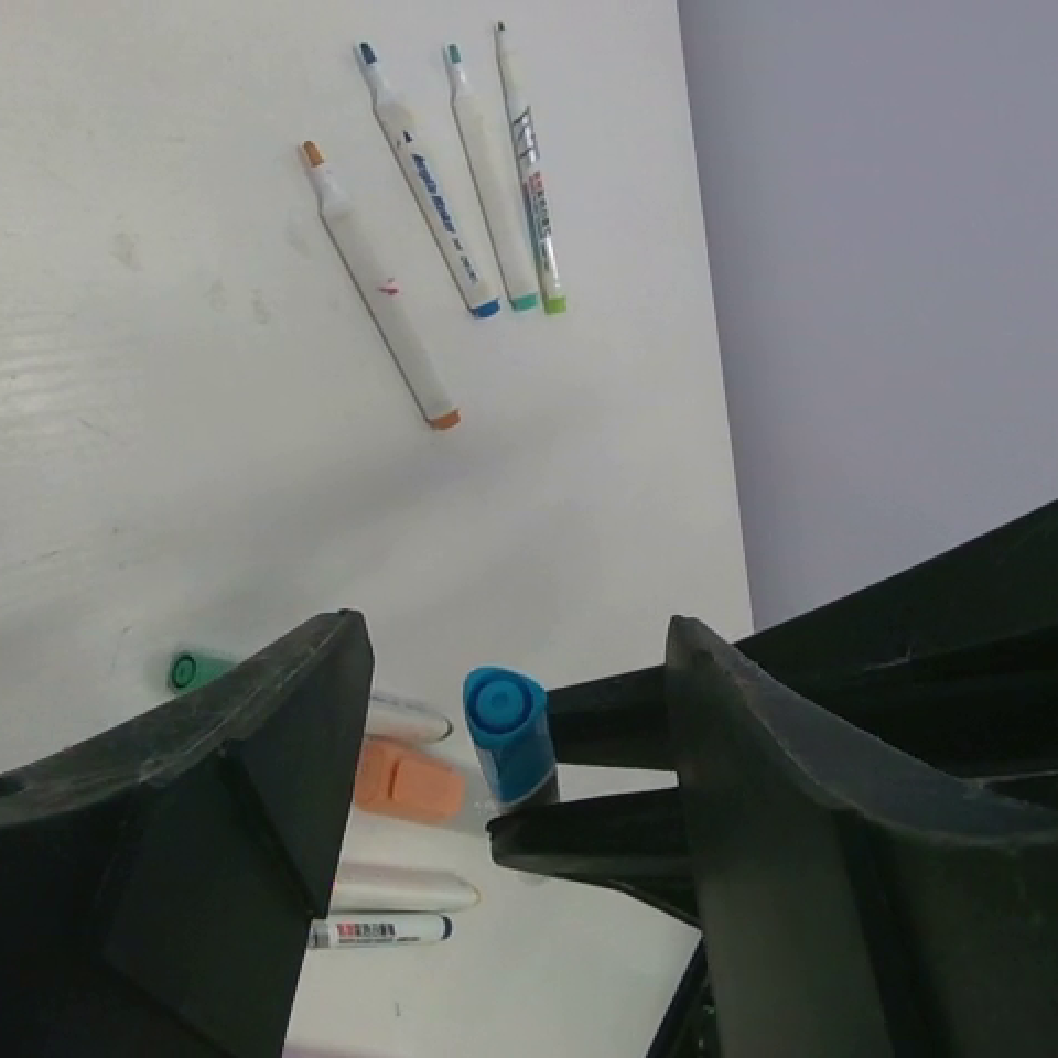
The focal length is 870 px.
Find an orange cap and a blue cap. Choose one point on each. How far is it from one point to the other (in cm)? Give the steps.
Orange cap: at (402, 783), depth: about 29.5 cm
Blue cap: at (503, 704), depth: about 12.7 cm
Gap in the image plane: about 7.3 cm
Depth gap = 29.5 - 12.7 = 16.8 cm
Straight-line distance = sqrt(gap in the image plane^2 + depth gap^2) = sqrt(7.3^2 + 16.8^2) = 18.3 cm
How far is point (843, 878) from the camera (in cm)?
5.9
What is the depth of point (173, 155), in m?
0.24
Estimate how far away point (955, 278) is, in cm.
62.8
